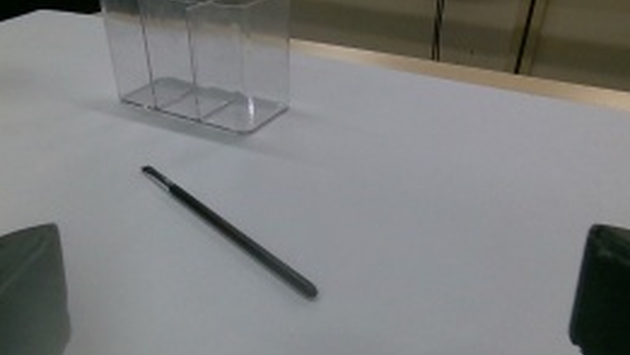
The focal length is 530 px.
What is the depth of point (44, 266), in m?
0.080
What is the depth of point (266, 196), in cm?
29.4
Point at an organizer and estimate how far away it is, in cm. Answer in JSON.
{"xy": [196, 8], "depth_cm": 32.2}
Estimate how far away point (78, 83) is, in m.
0.449
